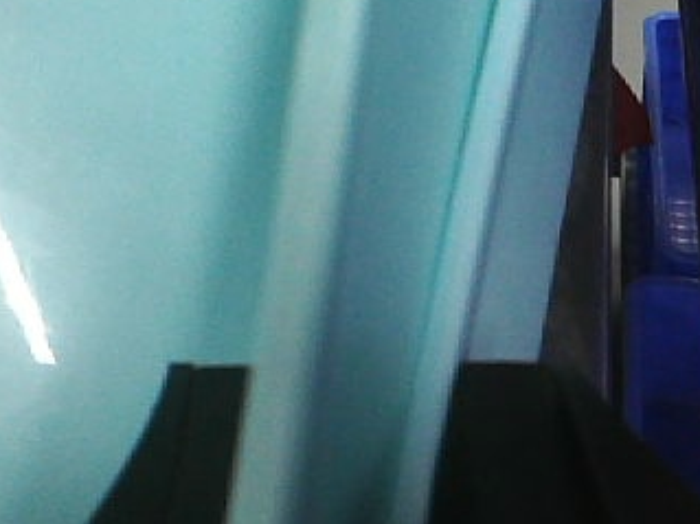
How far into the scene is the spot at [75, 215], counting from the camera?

Approximately 209 mm.

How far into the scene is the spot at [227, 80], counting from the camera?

Approximately 207 mm.

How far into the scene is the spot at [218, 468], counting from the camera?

Approximately 90 mm.

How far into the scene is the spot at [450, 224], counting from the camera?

Approximately 115 mm.

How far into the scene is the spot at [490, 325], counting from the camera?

Approximately 131 mm.

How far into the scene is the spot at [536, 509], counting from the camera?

Approximately 92 mm.

